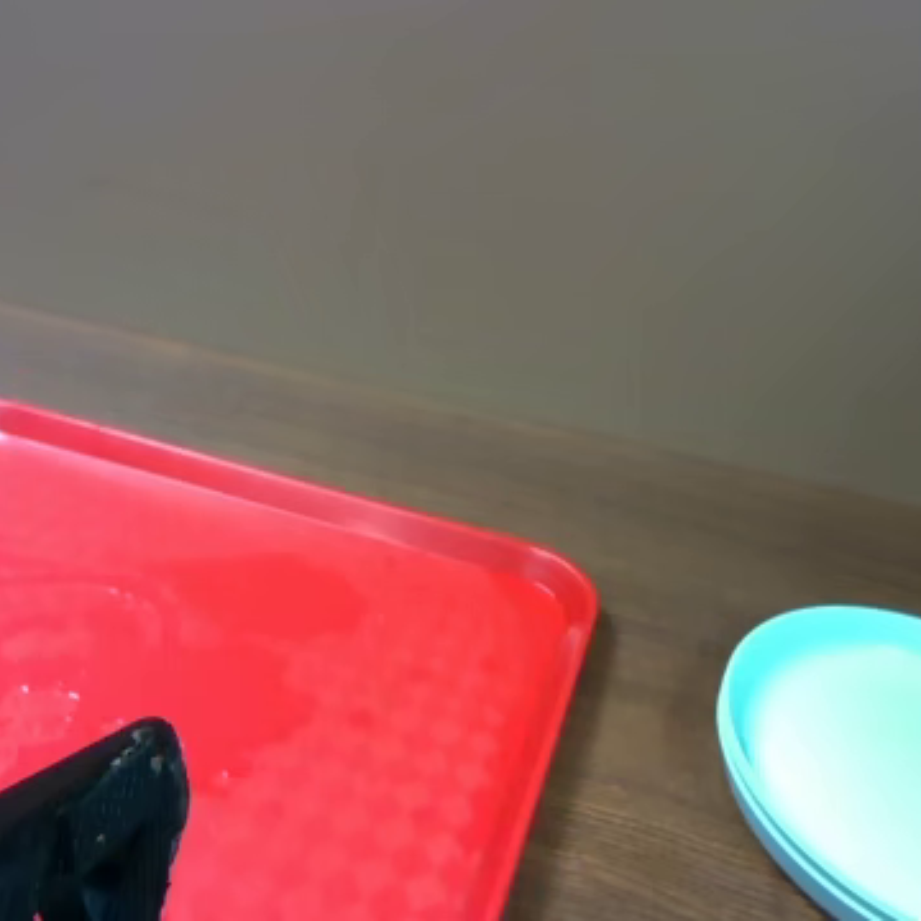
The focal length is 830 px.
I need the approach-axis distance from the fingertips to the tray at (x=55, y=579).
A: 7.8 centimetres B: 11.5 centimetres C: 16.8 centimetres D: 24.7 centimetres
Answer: D
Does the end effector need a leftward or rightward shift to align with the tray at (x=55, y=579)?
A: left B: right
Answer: A
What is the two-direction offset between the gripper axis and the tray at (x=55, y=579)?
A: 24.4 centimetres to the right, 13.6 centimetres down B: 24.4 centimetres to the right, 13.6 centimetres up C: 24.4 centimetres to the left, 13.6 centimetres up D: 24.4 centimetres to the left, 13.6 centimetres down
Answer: D
